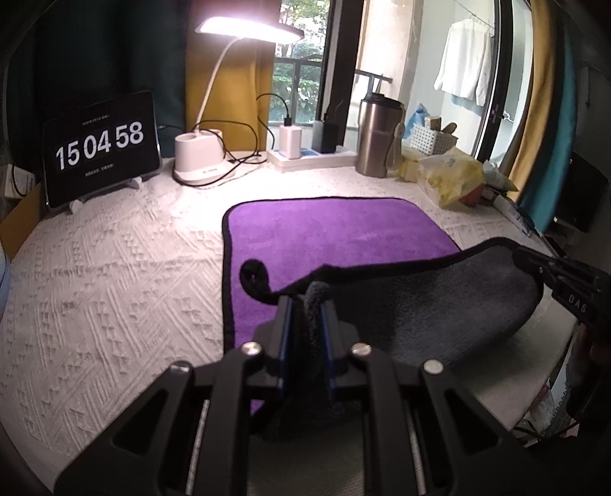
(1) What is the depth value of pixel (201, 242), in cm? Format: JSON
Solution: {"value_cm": 24.2}
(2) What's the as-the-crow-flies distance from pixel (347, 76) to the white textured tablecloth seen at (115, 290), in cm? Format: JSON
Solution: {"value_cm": 66.4}
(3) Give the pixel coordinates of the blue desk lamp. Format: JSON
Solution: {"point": null}
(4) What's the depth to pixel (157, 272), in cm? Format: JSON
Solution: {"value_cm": 20.0}
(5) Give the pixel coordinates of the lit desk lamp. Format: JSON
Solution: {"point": [199, 157]}
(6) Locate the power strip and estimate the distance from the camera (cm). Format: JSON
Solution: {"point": [306, 153], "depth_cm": 44.8}
